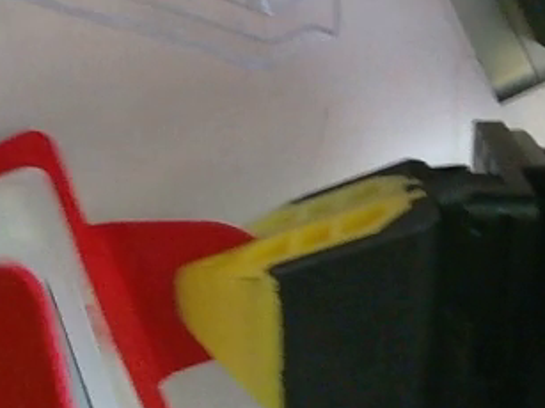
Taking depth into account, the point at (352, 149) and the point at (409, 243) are 13.9 cm apart.
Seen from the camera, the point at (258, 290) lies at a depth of 15.5 cm.
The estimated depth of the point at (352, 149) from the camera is 28.1 cm.
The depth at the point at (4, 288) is 10.1 cm.
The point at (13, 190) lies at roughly 17.2 cm from the camera.
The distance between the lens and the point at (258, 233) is 18.4 cm.
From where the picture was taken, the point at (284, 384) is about 16.1 cm away.
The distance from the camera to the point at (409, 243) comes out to 14.5 cm.
